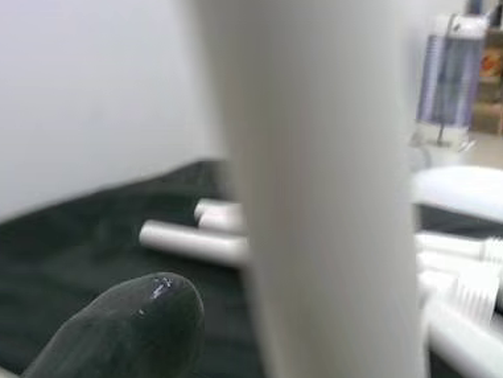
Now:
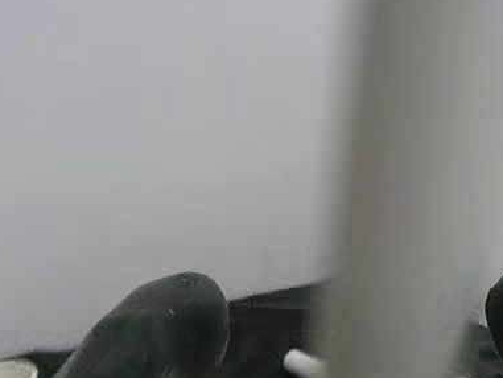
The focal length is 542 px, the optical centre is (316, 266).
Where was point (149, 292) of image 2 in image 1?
on the gripper
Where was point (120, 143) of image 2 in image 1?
out of view
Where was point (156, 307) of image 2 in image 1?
on the gripper
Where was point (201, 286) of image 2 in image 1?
on the gripper
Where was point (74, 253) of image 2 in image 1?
out of view
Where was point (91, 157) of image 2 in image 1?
out of view
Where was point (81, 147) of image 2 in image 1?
out of view
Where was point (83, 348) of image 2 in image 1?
on the gripper
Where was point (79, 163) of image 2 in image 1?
out of view
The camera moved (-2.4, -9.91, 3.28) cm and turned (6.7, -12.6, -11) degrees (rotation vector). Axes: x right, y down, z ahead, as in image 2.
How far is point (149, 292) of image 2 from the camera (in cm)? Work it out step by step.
Match in image 1: it moves with the camera, so can't triangulate
Depth ≈ 8.7 cm
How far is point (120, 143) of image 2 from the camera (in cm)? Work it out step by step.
Match in image 1: out of view, so can't triangulate
Depth ≈ 54.5 cm
